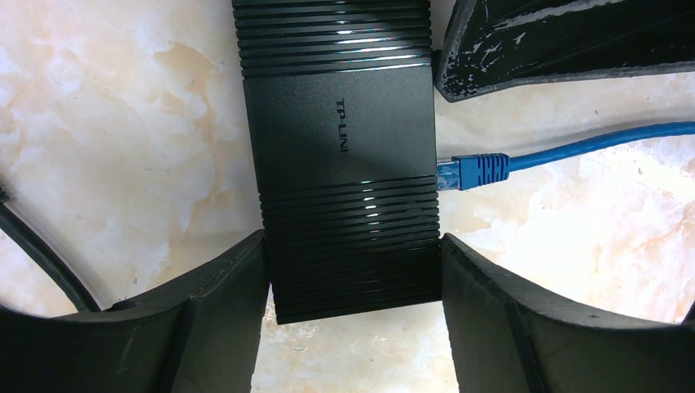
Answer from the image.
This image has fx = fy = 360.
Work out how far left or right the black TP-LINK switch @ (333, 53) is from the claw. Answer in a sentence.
Laterally, the black TP-LINK switch lies away from the gripper tips by 0.7cm left.

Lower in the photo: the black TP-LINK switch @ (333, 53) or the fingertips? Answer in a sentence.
The fingertips are lower in the photo.

